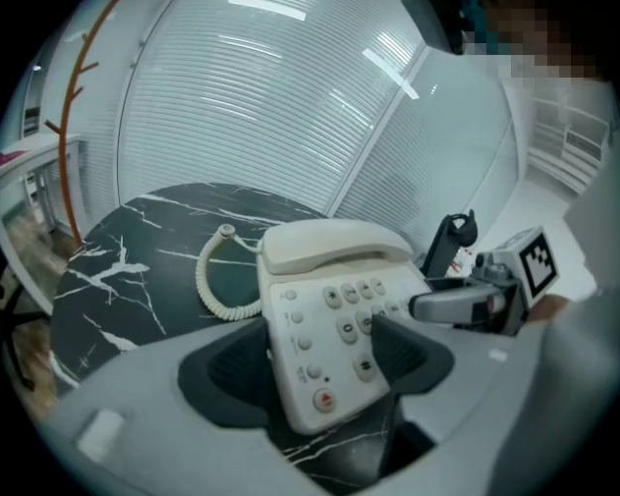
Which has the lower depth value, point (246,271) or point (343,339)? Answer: Point (343,339)
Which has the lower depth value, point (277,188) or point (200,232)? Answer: Point (200,232)
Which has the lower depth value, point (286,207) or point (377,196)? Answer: Point (286,207)
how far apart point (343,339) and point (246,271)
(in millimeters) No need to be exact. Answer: 205 mm
